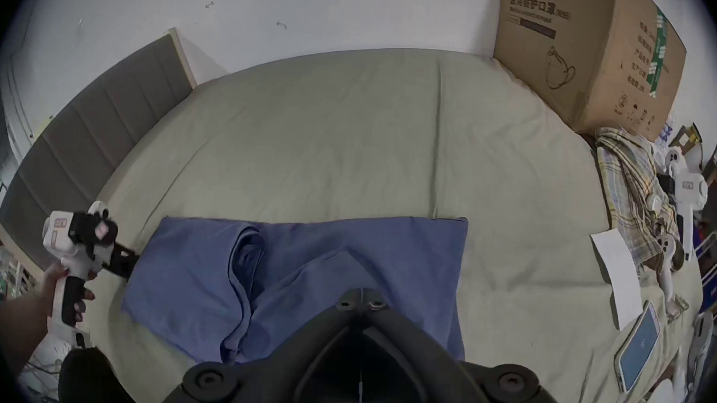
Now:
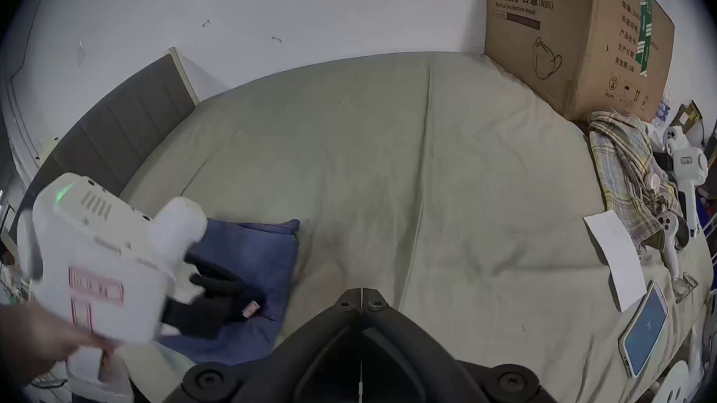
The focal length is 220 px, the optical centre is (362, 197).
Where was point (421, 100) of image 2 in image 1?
[431, 99]
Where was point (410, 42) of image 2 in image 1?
[419, 38]
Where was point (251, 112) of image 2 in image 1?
[251, 98]
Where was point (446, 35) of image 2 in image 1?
[456, 35]
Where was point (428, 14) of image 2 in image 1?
[440, 13]
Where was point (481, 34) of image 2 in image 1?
[492, 37]
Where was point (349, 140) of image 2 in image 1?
[356, 135]
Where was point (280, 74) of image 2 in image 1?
[282, 61]
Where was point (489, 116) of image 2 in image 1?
[500, 121]
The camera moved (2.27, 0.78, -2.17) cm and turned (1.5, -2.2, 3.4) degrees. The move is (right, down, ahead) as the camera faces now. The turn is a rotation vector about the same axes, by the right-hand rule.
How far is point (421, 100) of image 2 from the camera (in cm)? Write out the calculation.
Same point in image 1: (431, 99)
Lens distortion: too large to triangulate
Estimated depth: about 46.4 cm
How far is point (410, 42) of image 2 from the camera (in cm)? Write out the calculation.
Same point in image 1: (419, 38)
Lens distortion: too large to triangulate
Estimated depth: about 77.7 cm
